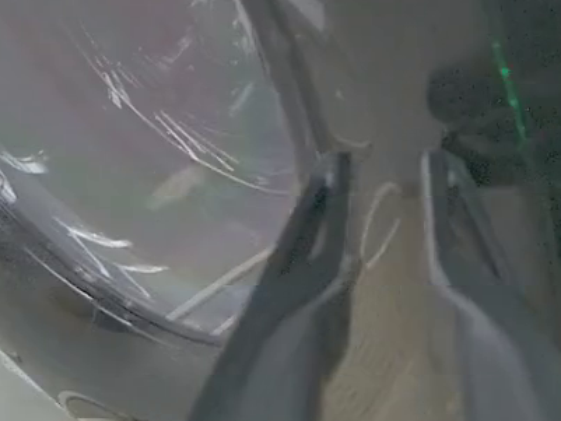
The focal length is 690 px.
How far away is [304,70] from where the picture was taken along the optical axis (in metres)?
0.13

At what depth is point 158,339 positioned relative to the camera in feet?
1.12

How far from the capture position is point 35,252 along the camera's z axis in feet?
1.25

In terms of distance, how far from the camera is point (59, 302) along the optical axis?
0.37 meters
